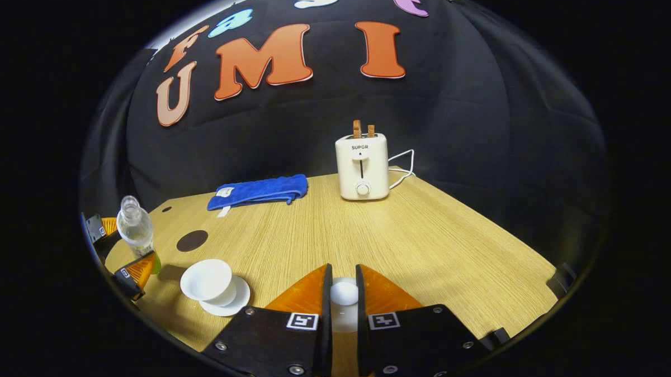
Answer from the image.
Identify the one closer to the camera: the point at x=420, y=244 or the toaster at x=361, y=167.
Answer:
The point at x=420, y=244
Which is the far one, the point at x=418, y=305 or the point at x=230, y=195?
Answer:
The point at x=230, y=195
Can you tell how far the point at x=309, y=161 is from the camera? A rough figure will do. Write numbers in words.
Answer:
Six hundred fifty-eight millimetres
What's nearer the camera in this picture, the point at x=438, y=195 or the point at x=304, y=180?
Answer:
The point at x=438, y=195
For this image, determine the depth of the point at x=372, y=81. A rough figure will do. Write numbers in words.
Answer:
Five hundred eighteen millimetres
